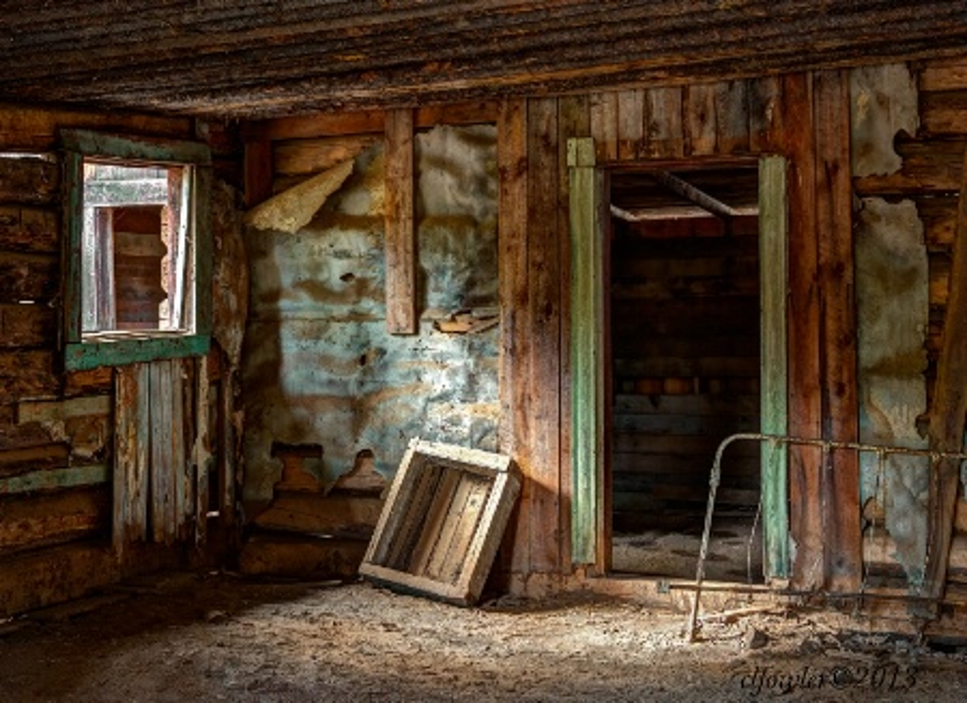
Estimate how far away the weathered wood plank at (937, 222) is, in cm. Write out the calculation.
Endpoints: (937, 195), (937, 250)
Physical span ~ 27.0 cm
Span in the image = 250 - 195 = 55 px
Focal length ~ 1090 px
Distance = focal length * physical span / span in the image = 1090 * 27.0 / 55 = 535.1 cm
